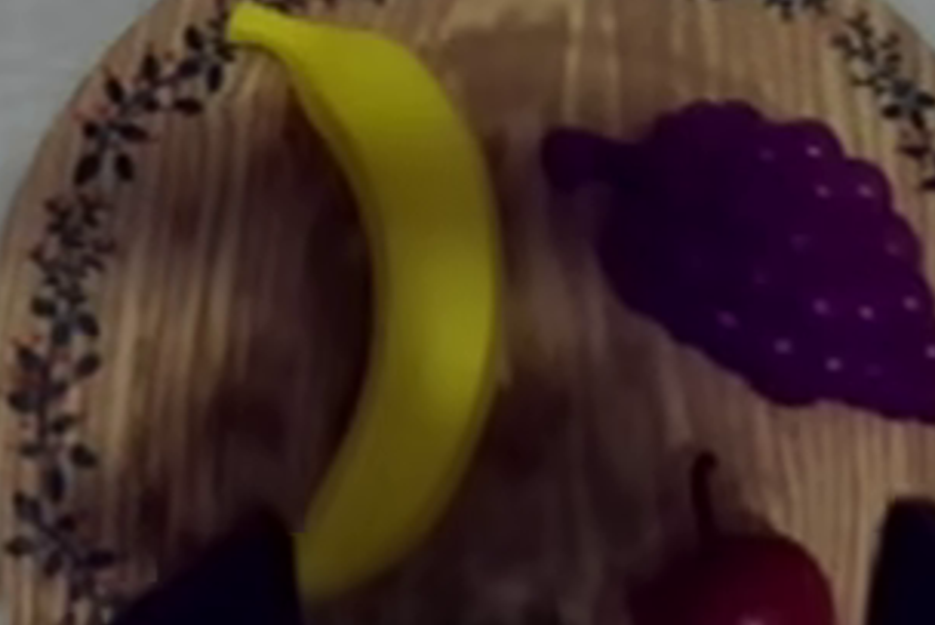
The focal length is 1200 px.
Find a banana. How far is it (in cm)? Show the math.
Position in the image: (373, 100)
Edge pixels: (350, 27), (417, 543)
Size in the image = sqrt((417 - 350)**2 + (543 - 27)**2) = 520 px
Actual size ~ 12.7 cm
Depth = focal length * actual size / size in the image = 1200 * 12.7 / 520 = 29.3 cm
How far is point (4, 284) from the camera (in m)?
0.266
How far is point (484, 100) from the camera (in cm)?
31.2
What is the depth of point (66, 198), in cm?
27.4
